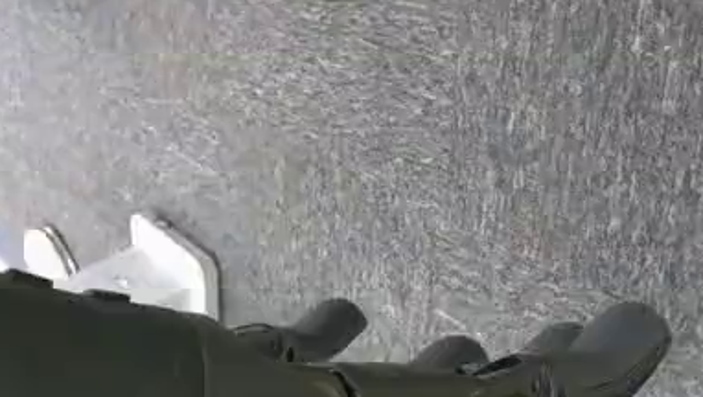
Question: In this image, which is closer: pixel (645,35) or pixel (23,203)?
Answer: pixel (645,35)

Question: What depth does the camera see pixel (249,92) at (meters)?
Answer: approximately 1.233 m

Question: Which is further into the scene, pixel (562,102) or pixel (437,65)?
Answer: pixel (437,65)

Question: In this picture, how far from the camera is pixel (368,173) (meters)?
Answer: approximately 1.047 m

